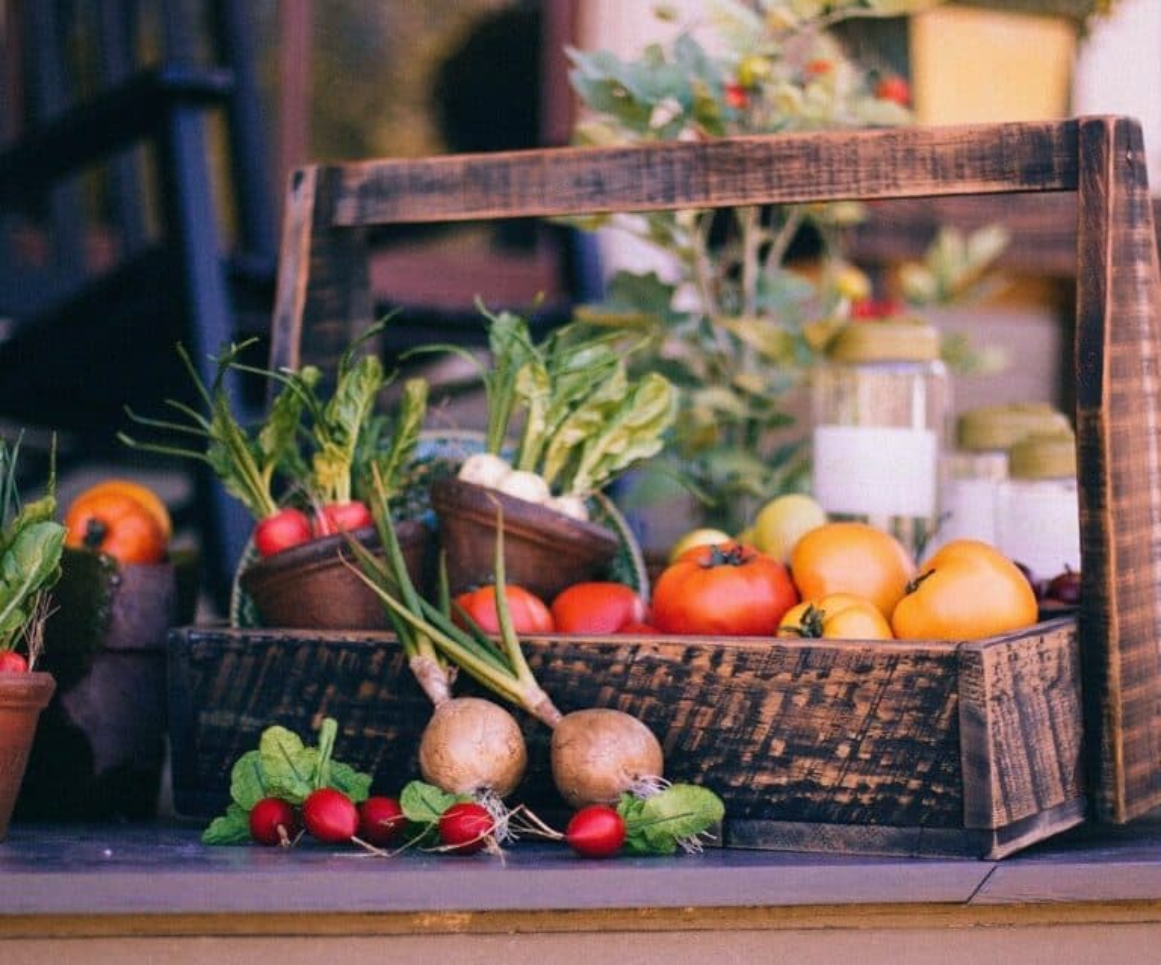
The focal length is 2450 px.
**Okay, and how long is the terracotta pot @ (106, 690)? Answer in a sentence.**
I make the terracotta pot @ (106, 690) about 0.15 m.

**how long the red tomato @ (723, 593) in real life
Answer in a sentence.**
It's 0.08 m long.

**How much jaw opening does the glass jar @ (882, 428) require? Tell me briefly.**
Roughly 0.09 m.

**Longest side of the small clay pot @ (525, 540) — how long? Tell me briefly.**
Maybe 0.10 m.

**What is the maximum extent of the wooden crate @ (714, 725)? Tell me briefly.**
0.45 m.

